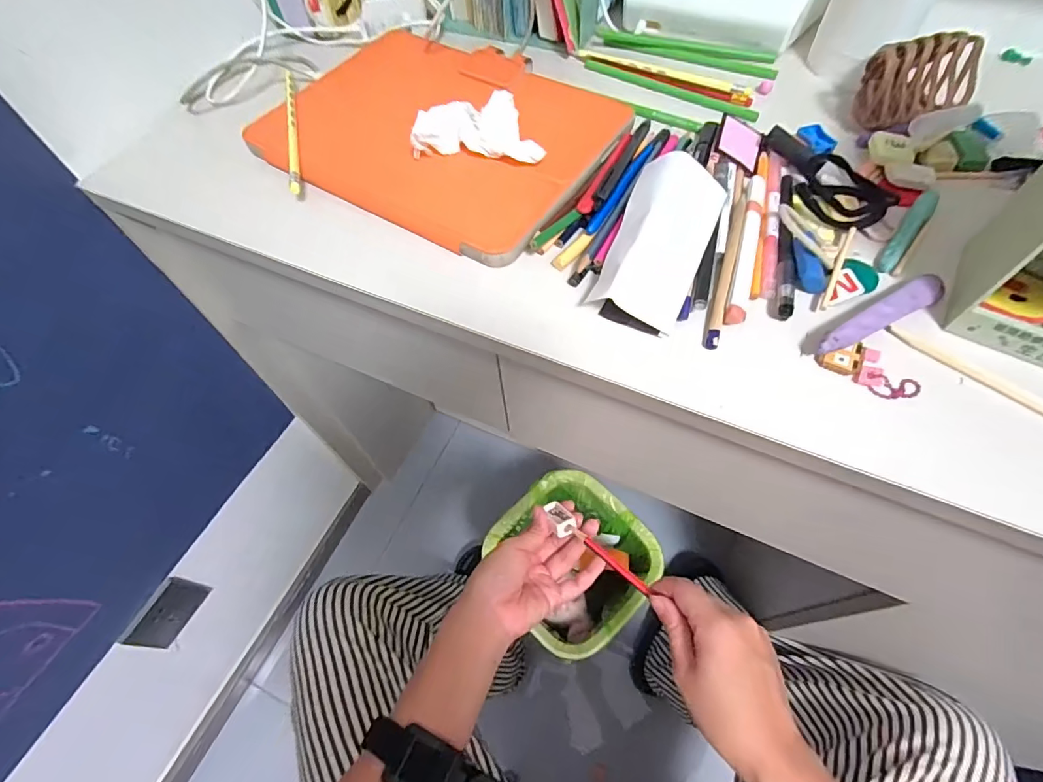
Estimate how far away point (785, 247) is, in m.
0.33
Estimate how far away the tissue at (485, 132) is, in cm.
37.6
